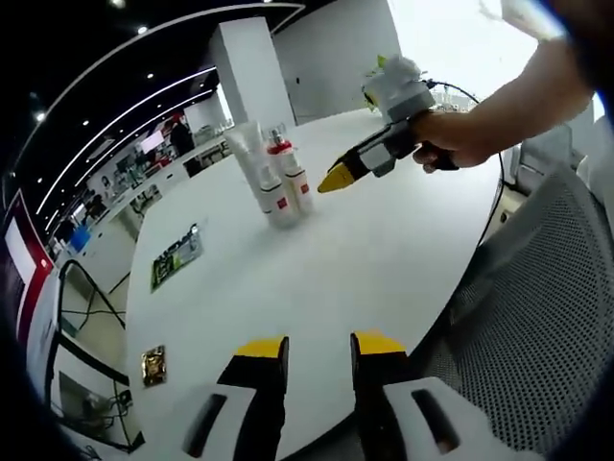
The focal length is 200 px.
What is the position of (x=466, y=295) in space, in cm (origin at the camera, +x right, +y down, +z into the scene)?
(17.1, 5.9, 17.9)

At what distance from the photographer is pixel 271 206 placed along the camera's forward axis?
31.0 cm

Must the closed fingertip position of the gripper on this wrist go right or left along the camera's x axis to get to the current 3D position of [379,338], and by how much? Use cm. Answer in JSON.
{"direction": "right", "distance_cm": 3.6}

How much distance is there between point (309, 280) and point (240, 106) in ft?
9.430

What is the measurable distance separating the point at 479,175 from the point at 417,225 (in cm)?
28.0

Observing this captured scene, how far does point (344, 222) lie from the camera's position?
1.059ft

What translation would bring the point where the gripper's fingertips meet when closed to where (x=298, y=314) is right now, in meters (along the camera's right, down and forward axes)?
(-0.018, 0.031, 0.097)

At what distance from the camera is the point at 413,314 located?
7.37 inches

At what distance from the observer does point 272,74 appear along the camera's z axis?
2.044 metres

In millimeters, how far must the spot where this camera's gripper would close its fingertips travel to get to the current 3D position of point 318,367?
85

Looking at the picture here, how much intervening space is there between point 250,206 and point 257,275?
214 mm

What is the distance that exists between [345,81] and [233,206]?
2848 mm

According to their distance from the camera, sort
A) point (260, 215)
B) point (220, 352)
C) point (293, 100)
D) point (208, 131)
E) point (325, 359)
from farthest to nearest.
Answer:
point (208, 131) → point (293, 100) → point (260, 215) → point (220, 352) → point (325, 359)

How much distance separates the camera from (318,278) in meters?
0.254

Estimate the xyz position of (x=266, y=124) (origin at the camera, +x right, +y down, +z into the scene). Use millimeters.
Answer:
(-709, -1670, 2433)

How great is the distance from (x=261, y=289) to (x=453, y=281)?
245 mm

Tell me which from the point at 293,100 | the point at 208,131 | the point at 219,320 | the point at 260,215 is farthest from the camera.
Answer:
the point at 208,131

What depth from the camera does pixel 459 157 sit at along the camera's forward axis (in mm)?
183

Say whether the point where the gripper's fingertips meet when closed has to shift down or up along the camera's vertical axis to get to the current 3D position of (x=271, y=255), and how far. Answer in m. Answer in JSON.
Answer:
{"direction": "up", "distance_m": 0.032}

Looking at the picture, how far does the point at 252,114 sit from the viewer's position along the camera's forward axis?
7.352ft

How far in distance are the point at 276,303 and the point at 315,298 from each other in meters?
0.048

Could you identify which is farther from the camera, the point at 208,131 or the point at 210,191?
the point at 208,131

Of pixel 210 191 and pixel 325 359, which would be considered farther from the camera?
pixel 210 191

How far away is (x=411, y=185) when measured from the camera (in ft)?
1.194

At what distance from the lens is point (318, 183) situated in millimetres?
443

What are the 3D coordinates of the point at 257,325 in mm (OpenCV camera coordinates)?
(-70, 97, 221)
